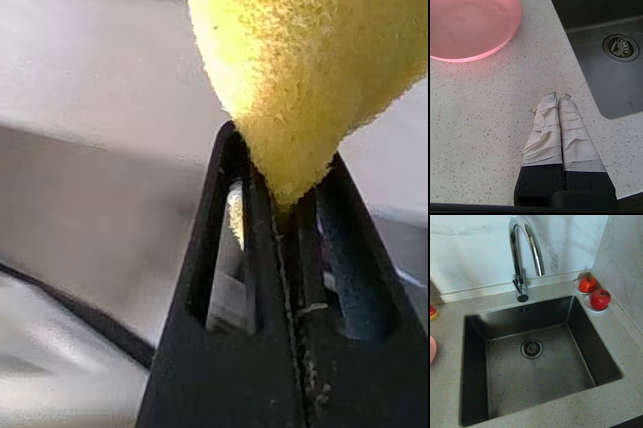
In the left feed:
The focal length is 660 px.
The depth of the spot at pixel (x=151, y=25) is 41 centimeters.
The spot at pixel (x=134, y=4) is at a depth of 41 centimeters.
The estimated depth of the spot at pixel (x=157, y=46) from the camera is 41 centimeters.
The distance separating the spot at pixel (x=0, y=29) and the spot at pixel (x=105, y=15) is roughly 9 centimeters.
The spot at pixel (x=119, y=105) and the spot at pixel (x=151, y=25) sit about 6 centimeters from each other.
The spot at pixel (x=157, y=46) lies at a distance from the spot at pixel (x=134, y=4) of about 3 centimeters.
The image puts the spot at pixel (x=139, y=44) at a depth of 42 centimeters.
Along the camera's viewing axis, the spot at pixel (x=119, y=105) is 43 centimeters out.
